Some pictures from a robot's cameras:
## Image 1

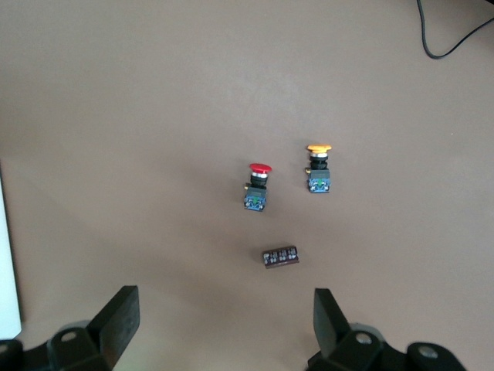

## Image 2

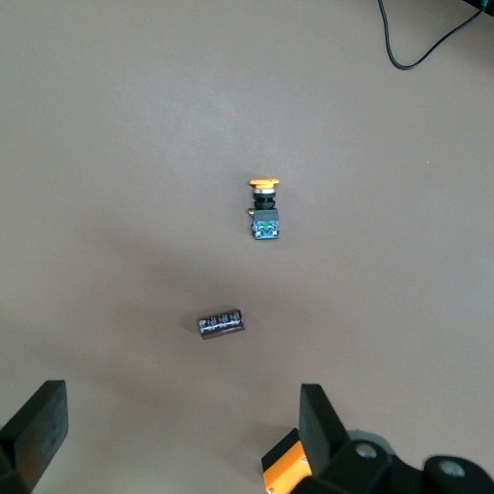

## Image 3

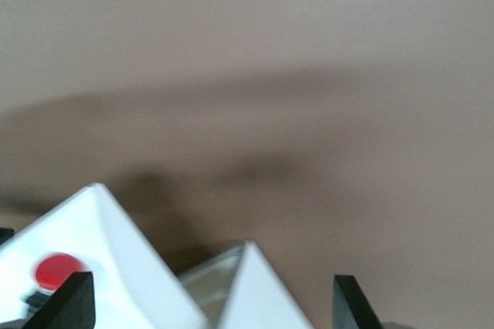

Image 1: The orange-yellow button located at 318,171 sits 14.5 inches from the gripper's fingertips.
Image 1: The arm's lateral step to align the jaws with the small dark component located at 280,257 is 2.7 inches to the right.
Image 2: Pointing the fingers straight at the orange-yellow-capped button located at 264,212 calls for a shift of 3.2 inches to the right and 2.5 inches up.
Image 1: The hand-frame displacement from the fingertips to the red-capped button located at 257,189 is 1.1 inches to the right, 0.6 inches up and 13.7 inches forward.
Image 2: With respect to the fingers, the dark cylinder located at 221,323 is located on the right.
